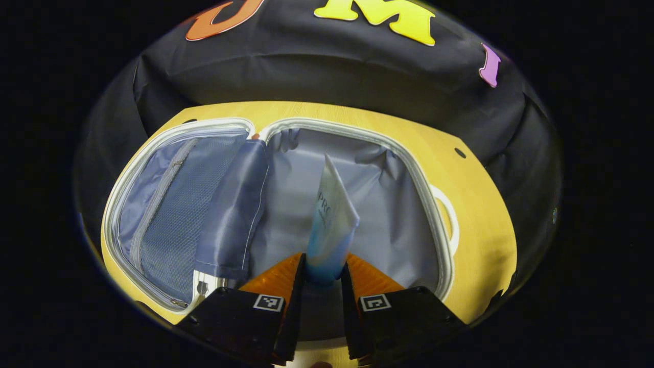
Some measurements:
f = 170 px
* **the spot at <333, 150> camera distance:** 0.268 metres
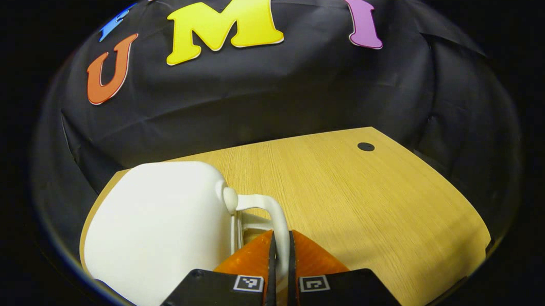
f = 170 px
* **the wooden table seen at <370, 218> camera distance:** 0.237 metres
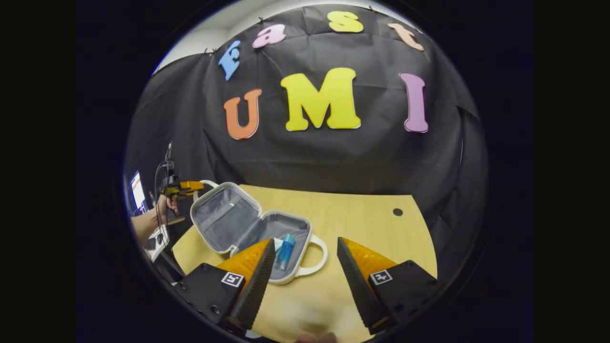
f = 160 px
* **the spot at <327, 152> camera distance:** 0.702 metres
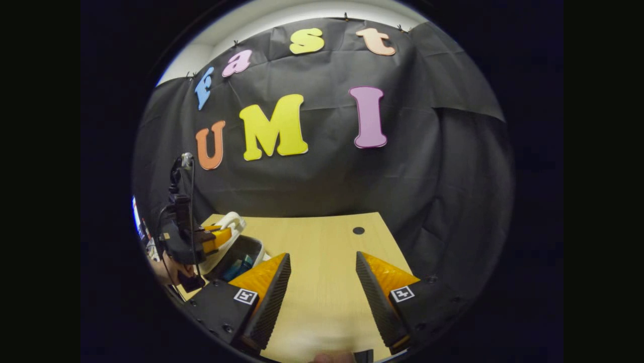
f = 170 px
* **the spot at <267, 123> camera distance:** 0.692 metres
